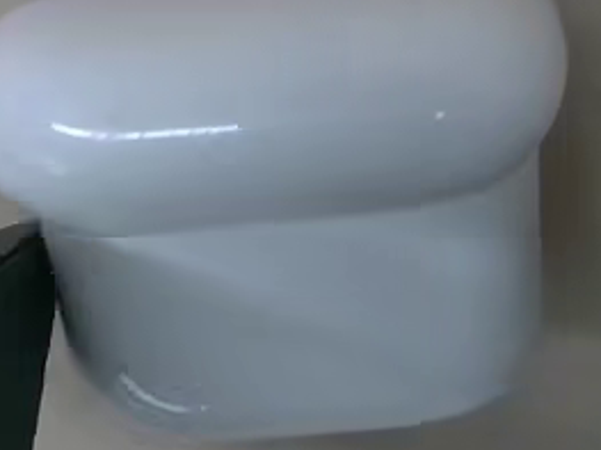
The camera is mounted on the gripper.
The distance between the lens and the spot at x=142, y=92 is 3.0 inches.
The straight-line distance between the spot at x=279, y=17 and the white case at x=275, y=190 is 0.6 inches.
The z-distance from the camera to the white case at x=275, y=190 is 3.1 inches.
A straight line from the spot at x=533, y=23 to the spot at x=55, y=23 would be 1.6 inches long.
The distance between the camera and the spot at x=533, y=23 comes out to 3.0 inches.
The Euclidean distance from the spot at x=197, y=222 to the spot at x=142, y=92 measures 0.5 inches.
